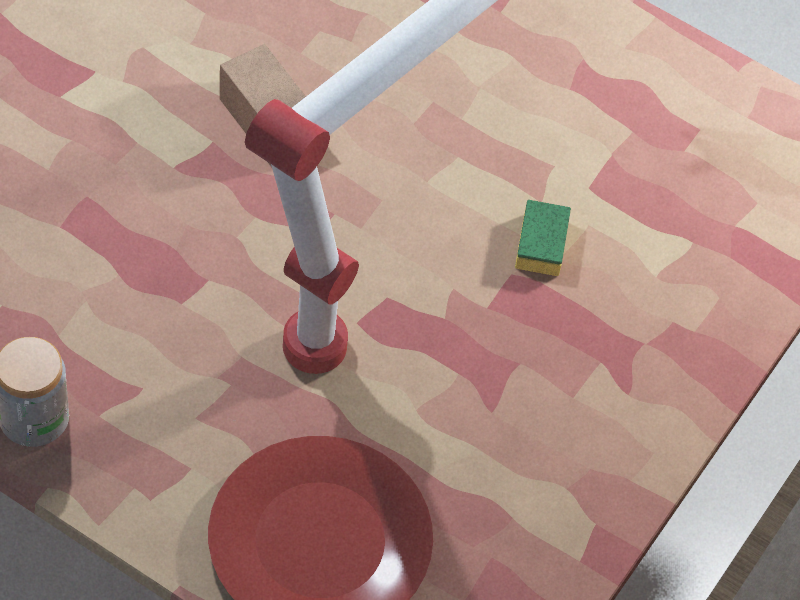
> Estimate how far from the lens the surface at (355, 472) is. Use a full sentence.
Looking through the camera, the surface at (355, 472) is about 2.86 meters away.
> I'd like the distance from the camera to the plate at (320, 525). Use a full sentence.
The range from the camera to the plate at (320, 525) is 2.82 meters.
> How far is the jar at (32, 392) from me, looking through this camera? Use a full sentence.
The picture puts the jar at (32, 392) at a depth of 2.76 meters.
> How much distance lies between the sponge at (543, 237) and the jar at (32, 392), point to point? Use a full sentence.
The direct distance between the sponge at (543, 237) and the jar at (32, 392) works out to 0.69 meters.
> Say the depth of the sponge at (543, 237). Use a full sentence.
Seen from the camera, the sponge at (543, 237) lies at a depth of 3.03 meters.
> Now find how far the plate at (320, 525) is from the surface at (312, 225). Use a full sentence.
The distance of the surface at (312, 225) from the plate at (320, 525) is about 0.39 meters.
> Find the depth of the surface at (267, 77). Use a full sentence.
The z-distance from the camera to the surface at (267, 77) is 3.09 meters.
